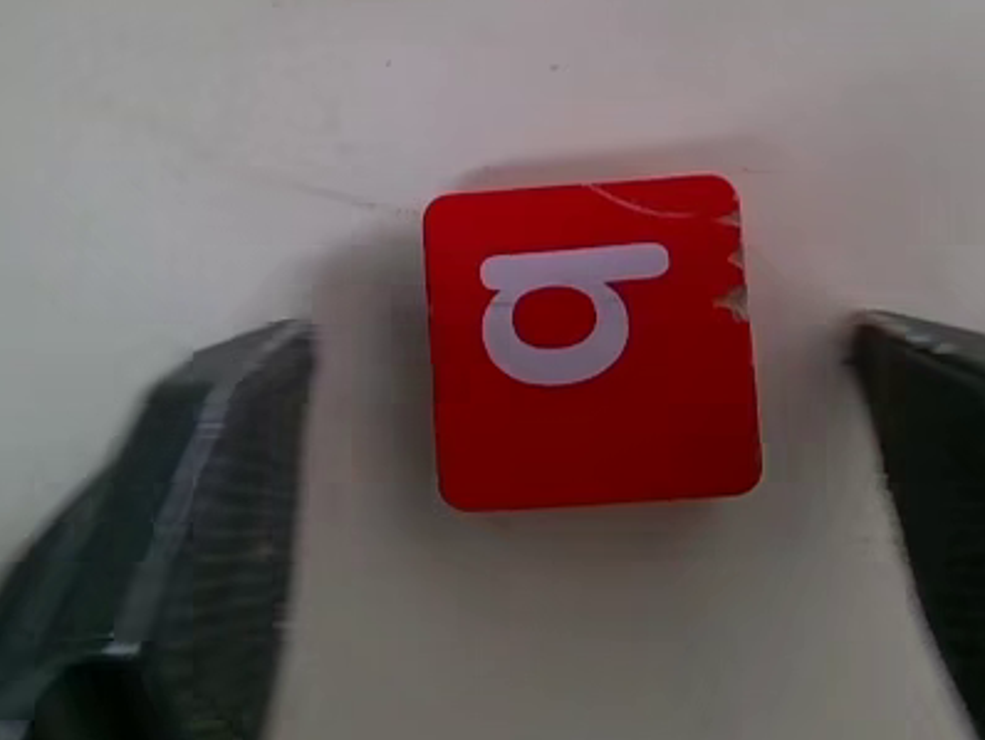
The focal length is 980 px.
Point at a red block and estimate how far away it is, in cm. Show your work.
Location: (595, 382)
Opposite edges: (578, 187), (603, 503)
Size in the image = √((603 - 578)² + (503 - 187)²) = 317 px
Real size ≈ 3.0 cm
Distance from the camera = focal length × real size / size in the image = 980 × 3.0 / 317 = 9.3 cm
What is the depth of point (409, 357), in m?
0.099
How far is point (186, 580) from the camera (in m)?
0.066
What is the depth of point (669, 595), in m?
0.092
